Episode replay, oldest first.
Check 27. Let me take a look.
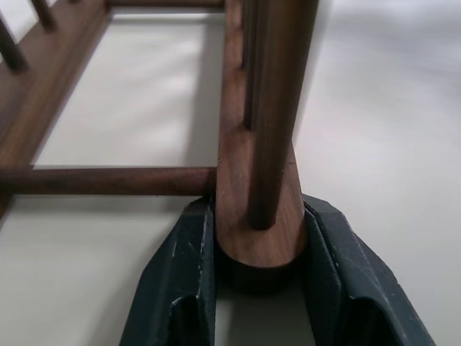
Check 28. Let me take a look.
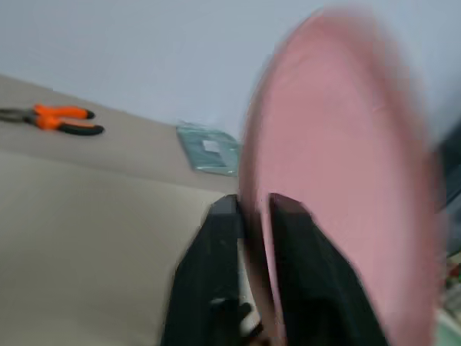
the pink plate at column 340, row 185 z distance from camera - 17 centimetres
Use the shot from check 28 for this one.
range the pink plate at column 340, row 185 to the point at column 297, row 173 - 4 centimetres
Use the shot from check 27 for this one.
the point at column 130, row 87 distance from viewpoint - 16 centimetres
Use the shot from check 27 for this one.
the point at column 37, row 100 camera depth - 13 centimetres
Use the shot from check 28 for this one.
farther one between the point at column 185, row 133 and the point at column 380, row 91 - the point at column 185, row 133
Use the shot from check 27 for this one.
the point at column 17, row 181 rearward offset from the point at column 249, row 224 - 2 centimetres
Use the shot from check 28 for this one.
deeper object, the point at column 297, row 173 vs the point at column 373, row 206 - the point at column 373, row 206
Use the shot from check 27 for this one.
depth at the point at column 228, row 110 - 11 centimetres
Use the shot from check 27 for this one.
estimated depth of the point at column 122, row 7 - 21 centimetres
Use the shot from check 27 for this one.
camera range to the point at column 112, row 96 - 16 centimetres
